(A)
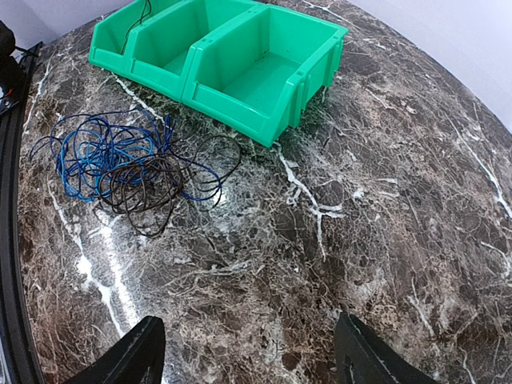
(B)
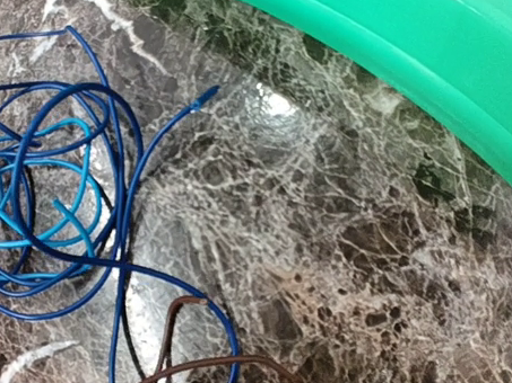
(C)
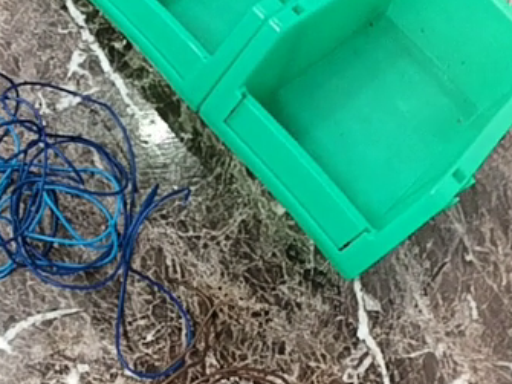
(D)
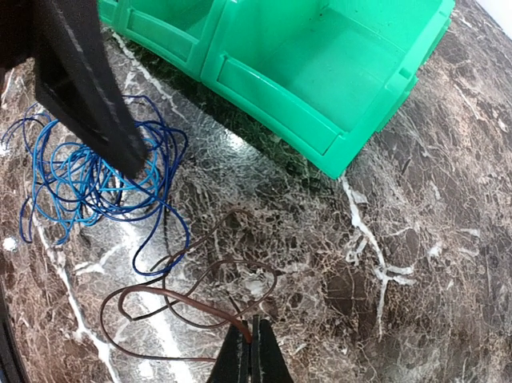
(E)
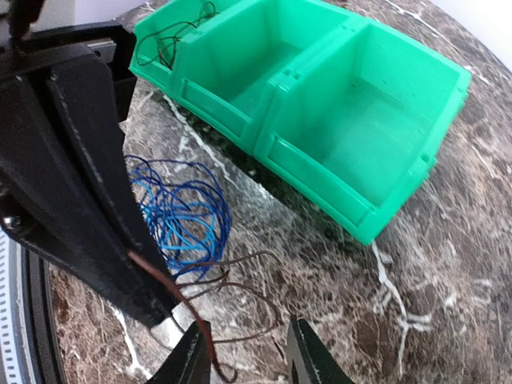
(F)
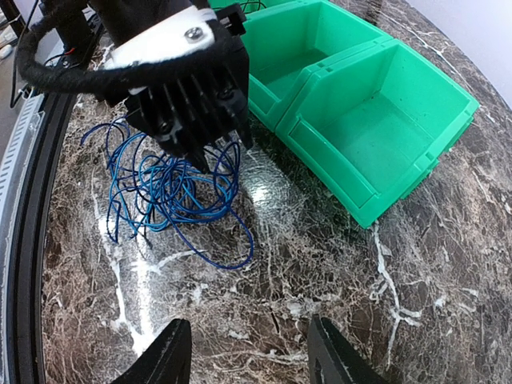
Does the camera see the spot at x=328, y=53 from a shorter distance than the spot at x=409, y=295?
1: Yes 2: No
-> 2
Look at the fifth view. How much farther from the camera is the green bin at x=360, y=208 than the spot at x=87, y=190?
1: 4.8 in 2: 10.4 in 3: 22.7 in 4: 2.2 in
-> 1
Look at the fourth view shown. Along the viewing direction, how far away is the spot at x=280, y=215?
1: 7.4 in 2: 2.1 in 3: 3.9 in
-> 1
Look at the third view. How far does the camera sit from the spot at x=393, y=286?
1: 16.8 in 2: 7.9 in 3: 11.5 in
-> 3
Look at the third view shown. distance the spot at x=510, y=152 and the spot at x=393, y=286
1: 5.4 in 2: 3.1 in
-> 1
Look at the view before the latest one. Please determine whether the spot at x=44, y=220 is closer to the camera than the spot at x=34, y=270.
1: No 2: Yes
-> 2
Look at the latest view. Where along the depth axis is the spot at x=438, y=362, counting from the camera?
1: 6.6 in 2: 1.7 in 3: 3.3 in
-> 1
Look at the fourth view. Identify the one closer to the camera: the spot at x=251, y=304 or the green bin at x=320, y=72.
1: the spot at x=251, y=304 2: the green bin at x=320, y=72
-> 1
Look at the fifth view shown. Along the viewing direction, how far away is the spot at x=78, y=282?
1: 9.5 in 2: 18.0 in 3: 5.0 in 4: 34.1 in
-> 1
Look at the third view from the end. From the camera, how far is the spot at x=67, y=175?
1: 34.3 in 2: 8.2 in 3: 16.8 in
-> 2
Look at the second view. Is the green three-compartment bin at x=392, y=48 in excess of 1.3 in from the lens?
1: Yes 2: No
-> 1
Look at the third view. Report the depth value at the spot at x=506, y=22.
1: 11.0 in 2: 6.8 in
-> 1
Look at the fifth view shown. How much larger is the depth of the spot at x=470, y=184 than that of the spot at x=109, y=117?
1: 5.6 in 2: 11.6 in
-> 1
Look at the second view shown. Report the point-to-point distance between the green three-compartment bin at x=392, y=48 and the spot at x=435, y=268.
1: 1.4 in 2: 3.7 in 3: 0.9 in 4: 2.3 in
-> 4
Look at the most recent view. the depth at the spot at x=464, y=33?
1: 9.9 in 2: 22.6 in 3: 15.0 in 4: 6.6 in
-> 3
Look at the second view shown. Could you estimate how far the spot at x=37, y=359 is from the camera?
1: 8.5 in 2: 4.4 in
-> 2
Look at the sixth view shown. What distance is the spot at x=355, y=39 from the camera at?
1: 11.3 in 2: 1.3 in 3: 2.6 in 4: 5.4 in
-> 1
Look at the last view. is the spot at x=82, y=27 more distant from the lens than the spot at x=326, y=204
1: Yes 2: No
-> 1
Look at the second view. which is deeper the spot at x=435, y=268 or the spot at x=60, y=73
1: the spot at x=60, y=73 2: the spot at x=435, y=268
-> 1
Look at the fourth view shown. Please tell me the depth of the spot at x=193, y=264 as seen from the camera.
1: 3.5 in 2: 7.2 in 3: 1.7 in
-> 2
